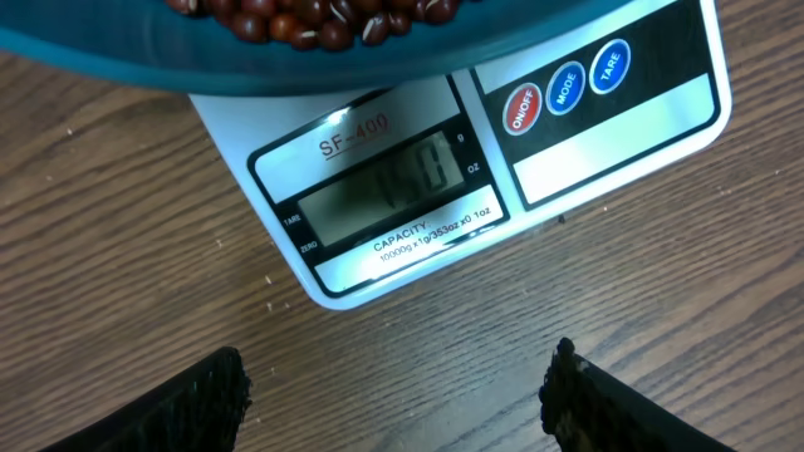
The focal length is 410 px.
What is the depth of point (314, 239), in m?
0.136
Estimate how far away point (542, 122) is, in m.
0.128
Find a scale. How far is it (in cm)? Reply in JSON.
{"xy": [397, 176], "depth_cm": 13.1}
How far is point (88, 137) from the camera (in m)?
0.145
